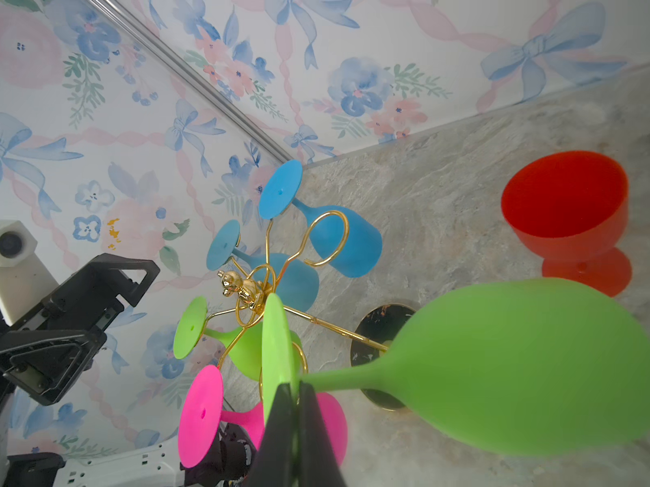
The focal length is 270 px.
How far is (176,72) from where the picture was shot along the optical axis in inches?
27.99

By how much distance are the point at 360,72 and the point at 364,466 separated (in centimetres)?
67.9

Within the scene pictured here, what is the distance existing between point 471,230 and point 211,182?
0.69 metres

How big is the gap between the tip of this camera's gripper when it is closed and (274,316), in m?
0.03

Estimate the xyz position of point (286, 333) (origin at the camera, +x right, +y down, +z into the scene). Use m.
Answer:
(-0.015, 0.032, 0.103)

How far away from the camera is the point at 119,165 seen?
0.63 metres

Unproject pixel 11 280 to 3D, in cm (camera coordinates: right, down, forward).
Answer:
(-27.7, 3.1, 21.5)

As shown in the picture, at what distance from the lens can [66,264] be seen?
56.4 centimetres

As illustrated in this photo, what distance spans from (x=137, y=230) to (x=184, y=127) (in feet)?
0.99

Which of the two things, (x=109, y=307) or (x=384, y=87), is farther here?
(x=384, y=87)

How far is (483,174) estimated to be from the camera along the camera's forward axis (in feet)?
1.66

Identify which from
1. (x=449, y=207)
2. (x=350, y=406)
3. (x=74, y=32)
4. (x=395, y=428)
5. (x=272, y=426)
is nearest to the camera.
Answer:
(x=272, y=426)

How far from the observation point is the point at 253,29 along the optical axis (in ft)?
1.90

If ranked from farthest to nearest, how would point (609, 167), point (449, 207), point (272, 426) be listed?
point (449, 207) > point (609, 167) > point (272, 426)

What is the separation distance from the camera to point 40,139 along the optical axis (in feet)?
1.74

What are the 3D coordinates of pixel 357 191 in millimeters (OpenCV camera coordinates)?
(79, -126, 719)

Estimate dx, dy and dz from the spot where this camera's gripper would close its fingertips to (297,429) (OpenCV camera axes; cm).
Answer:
(0.1, -0.4, -2.2)

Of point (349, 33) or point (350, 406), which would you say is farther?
point (349, 33)

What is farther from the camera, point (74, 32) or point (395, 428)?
point (74, 32)

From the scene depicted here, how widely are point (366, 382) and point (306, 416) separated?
5.8 centimetres

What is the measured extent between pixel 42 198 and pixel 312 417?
0.77 meters

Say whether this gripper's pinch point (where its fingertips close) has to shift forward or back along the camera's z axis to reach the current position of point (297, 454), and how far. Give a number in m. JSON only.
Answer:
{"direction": "back", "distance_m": 0.028}

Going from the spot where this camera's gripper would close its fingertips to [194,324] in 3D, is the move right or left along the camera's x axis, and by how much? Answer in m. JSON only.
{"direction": "left", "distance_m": 0.156}

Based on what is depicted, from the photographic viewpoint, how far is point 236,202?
2.840 ft

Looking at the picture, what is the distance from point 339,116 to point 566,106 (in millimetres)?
439

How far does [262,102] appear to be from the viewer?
76.9 centimetres

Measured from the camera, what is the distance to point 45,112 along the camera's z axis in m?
0.54
